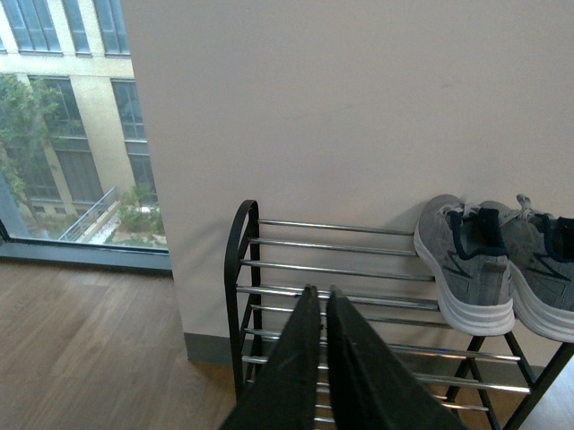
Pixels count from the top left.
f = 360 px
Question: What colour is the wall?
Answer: White

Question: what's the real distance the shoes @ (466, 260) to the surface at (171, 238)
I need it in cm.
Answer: 51.7 centimeters or so.

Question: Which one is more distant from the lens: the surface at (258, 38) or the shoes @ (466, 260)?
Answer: The surface at (258, 38) is the farther one.

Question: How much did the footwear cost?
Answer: Can't tell from the photo

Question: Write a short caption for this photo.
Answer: Sneakers on a metal rack near a window

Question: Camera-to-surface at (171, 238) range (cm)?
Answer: 69.4 centimeters.

